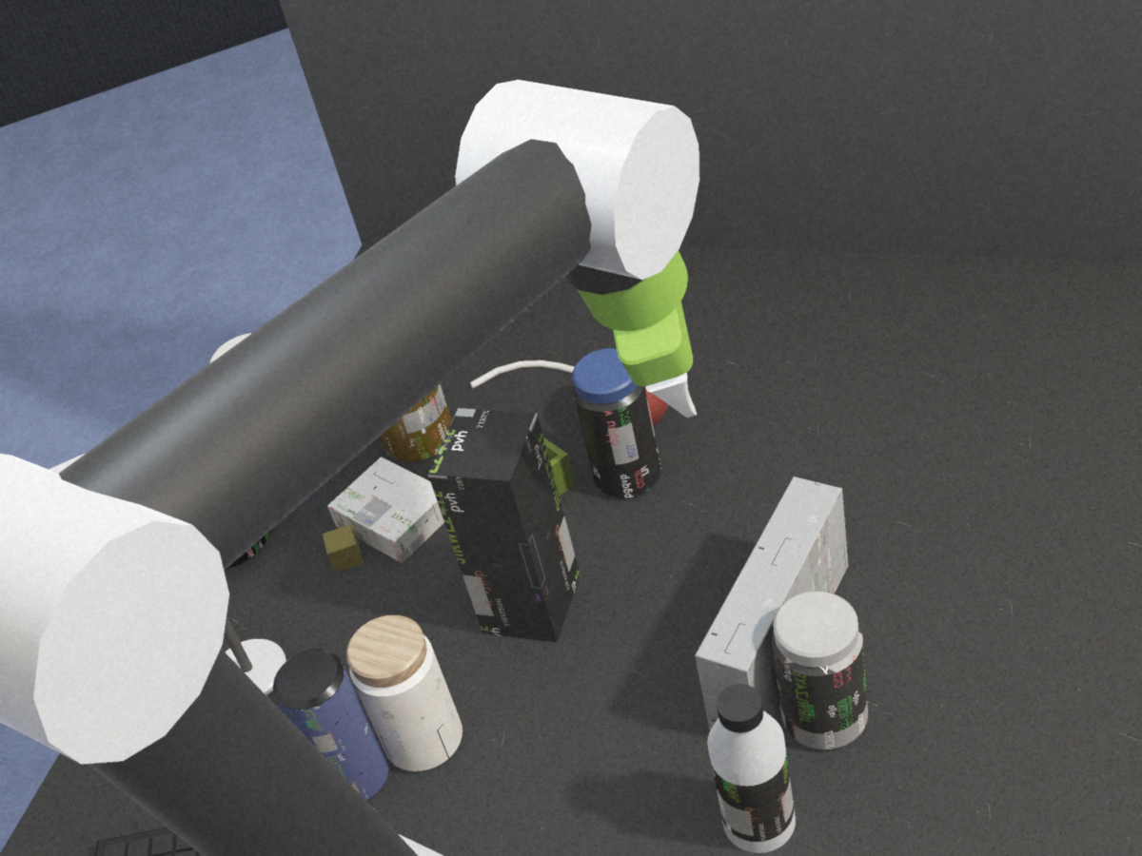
Query: Has the jar located at 403,692 got more than 50 cm of space between it and the camera?
Result: Yep
Query: Find the real distance, not the image one, between the jar located at 403,692 and the box located at 767,583. Use centimetres. Just the number.
Result: 28.0
Query: So how far away from us is the box located at 767,583 in this picture? Use centimetres. Just the number.
Result: 113.0
Query: If I'm looking through this camera, how far away is pixel 1012,732? Use centimetres. Just the number.
Result: 111.1
Query: From this vantage point, how far off is pixel 871,527? Use centimetres. Just the number.
Result: 127.6
Query: How far is pixel 504,548 from me, looking through this camera? Use centimetres. Just the number.
Result: 117.4
Query: Depth estimate for pixel 504,818, please. Use centimetres. Just the number.
Result: 113.5
Query: please estimate depth for pixel 843,549
Use centimetres. Just the number.
Result: 122.7
